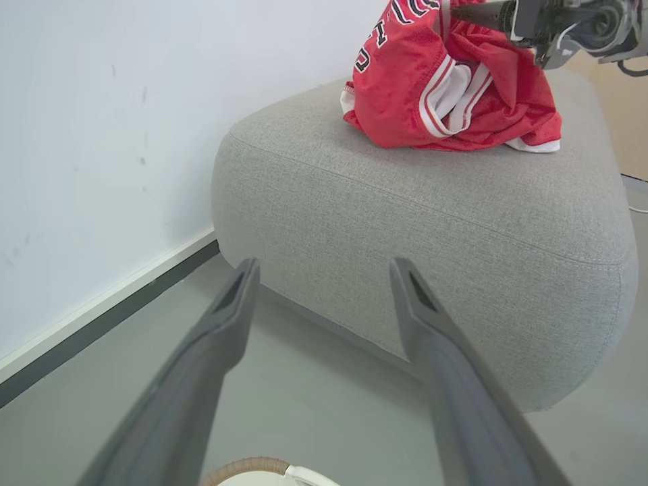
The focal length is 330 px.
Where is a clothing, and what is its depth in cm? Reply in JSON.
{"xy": [446, 92], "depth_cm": 34.2}
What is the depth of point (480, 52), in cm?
33.0
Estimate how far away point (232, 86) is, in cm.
57.8
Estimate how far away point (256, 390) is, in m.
0.489
